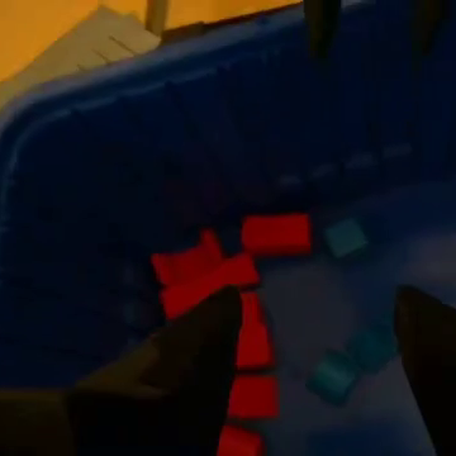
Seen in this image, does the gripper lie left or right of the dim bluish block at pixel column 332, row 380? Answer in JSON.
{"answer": "left"}
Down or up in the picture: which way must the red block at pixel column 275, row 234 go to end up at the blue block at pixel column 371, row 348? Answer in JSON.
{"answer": "down"}
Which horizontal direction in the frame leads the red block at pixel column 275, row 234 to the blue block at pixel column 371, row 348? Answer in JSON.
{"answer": "right"}
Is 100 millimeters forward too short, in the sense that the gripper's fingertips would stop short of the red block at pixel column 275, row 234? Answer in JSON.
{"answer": true}
